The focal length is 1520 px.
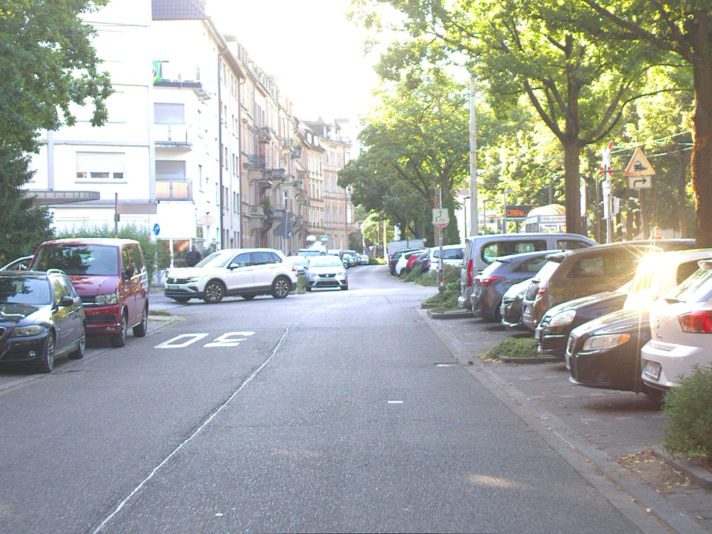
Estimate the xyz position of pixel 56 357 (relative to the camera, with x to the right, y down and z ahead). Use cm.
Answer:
(-421, 126, 2148)

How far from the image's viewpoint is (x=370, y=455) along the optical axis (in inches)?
450

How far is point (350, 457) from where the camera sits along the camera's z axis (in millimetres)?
11209

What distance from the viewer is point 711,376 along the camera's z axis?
968 centimetres

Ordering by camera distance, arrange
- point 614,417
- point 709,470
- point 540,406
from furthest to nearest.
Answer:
point 540,406 > point 614,417 > point 709,470

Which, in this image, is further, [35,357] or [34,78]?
[34,78]

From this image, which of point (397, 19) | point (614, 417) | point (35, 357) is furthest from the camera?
point (397, 19)

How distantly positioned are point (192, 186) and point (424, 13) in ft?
157

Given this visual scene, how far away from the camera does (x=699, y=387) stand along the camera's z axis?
31.8 ft

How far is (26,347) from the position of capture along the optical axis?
21.2 m

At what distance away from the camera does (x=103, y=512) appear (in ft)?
29.0

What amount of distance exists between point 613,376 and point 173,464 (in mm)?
5045

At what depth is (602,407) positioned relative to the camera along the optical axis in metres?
14.9

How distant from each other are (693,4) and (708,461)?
10.3 metres

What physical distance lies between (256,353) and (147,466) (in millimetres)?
13556

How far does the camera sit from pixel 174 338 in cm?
2909

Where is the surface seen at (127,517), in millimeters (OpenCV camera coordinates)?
(-1295, 1408, 8640)

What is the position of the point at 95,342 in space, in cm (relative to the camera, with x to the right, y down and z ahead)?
(-422, 122, 2480)

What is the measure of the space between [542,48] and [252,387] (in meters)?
18.3

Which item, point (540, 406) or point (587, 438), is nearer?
point (587, 438)

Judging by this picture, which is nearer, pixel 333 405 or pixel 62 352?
pixel 333 405

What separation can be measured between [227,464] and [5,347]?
36.3ft

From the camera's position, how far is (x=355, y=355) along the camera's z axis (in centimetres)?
2354
